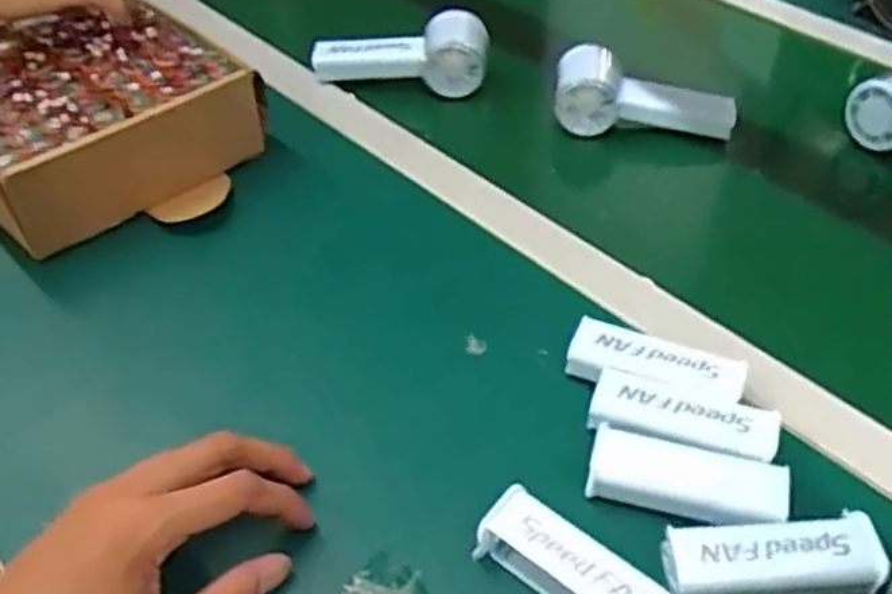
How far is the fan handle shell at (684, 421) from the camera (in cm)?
47.2
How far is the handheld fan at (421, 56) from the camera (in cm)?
75.7
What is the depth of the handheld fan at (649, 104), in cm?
70.8
